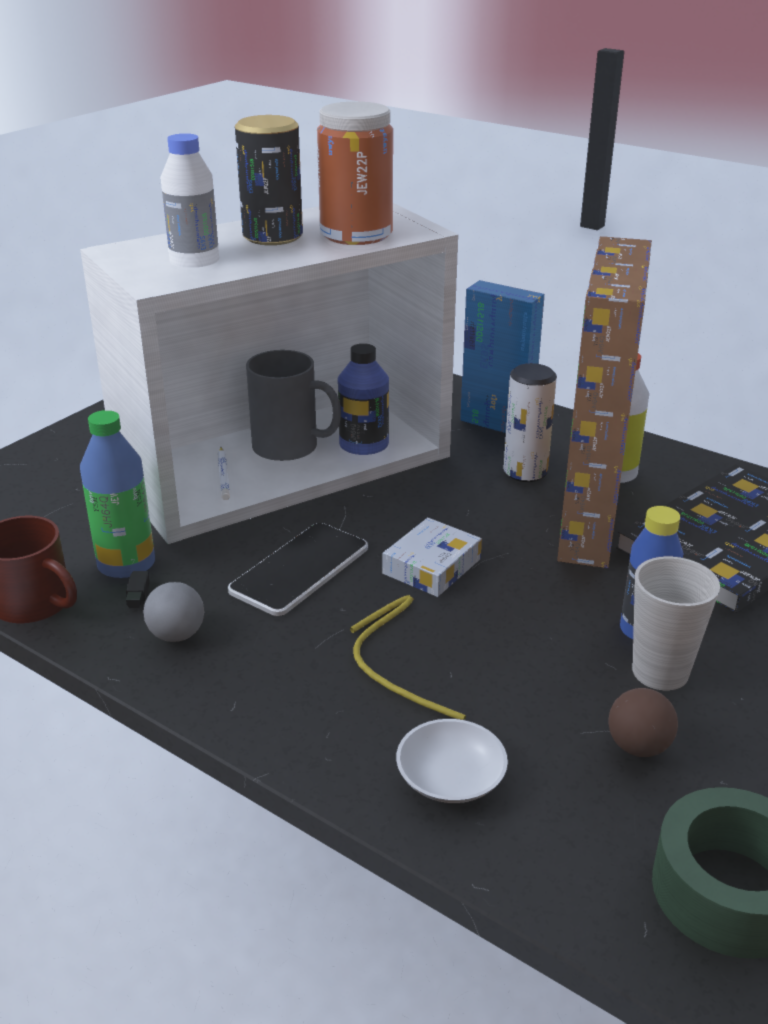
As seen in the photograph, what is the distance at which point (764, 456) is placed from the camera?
277.3cm

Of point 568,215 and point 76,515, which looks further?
point 568,215

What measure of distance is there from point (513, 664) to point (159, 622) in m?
0.33

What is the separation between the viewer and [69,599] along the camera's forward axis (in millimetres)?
1038

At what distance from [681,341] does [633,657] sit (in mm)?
2578

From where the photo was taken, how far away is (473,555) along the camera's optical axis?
113.7 centimetres

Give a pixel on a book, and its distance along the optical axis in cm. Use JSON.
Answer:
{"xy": [723, 533], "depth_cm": 115.9}

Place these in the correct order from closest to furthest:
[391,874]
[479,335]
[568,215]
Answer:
[391,874]
[479,335]
[568,215]

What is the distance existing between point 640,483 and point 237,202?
3.67m

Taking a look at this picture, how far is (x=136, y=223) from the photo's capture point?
436.2 cm

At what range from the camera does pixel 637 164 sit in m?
5.12

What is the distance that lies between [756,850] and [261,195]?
0.78 m

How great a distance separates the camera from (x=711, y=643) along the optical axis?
1.04 meters

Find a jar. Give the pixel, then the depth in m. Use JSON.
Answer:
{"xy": [355, 172], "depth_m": 1.113}

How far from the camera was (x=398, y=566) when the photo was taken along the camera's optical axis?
1.11 metres

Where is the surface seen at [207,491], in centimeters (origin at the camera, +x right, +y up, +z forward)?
(-20.2, 2.3, 123.9)

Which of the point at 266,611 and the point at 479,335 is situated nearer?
the point at 266,611

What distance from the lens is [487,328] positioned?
4.371ft

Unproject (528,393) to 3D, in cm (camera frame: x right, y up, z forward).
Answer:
(16.3, 13.4, 122.3)
